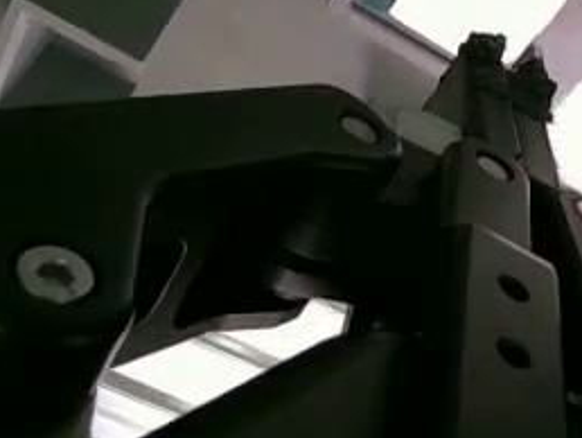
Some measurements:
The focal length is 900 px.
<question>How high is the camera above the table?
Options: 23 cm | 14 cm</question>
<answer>23 cm</answer>
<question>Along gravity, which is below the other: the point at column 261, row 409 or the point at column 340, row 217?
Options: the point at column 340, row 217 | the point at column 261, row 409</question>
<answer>the point at column 340, row 217</answer>
